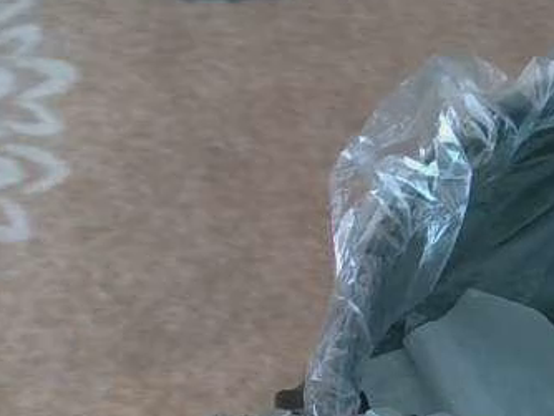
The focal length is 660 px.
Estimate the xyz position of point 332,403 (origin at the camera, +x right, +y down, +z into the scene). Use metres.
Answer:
(0.015, 0.052, 0.171)

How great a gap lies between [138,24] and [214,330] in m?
0.299

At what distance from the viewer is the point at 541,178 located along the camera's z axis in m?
0.210

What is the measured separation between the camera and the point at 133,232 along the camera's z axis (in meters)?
0.500

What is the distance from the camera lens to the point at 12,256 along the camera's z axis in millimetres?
476

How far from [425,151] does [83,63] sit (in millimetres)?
455

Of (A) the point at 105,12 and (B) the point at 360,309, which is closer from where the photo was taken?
(B) the point at 360,309

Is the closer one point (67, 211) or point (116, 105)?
point (67, 211)

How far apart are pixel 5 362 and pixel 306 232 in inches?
9.41

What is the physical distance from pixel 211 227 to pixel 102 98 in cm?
15.1

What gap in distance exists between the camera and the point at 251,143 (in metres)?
0.558

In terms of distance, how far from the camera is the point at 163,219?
1.671 ft

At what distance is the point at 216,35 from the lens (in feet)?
2.006

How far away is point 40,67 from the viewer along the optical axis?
564 millimetres

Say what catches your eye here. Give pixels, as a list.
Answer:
- clear bag liner [415,203]

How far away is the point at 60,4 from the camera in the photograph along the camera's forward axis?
1.974 feet

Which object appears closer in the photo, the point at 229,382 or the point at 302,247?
the point at 229,382

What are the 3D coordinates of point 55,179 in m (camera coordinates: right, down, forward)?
(-0.172, -0.021, 0.513)
